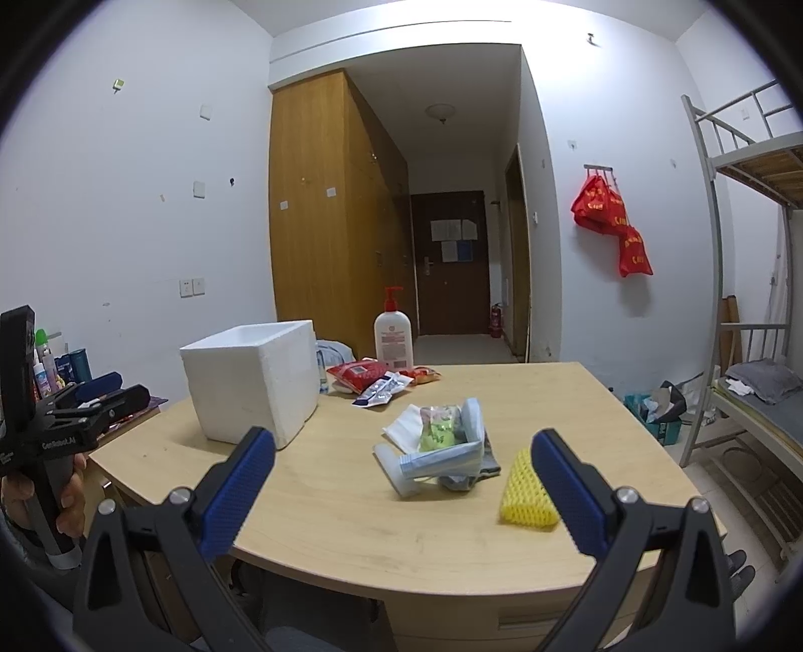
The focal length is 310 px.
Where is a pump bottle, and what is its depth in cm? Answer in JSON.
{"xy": [394, 336], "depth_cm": 67.6}
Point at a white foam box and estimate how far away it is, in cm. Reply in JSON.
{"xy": [251, 381], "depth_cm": 38.4}
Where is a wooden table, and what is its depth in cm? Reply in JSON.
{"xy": [402, 527], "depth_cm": 26.4}
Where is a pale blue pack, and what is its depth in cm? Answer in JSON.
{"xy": [452, 459], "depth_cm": 29.7}
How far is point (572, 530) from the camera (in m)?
0.069
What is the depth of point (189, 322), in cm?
126.9
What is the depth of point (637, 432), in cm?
35.0
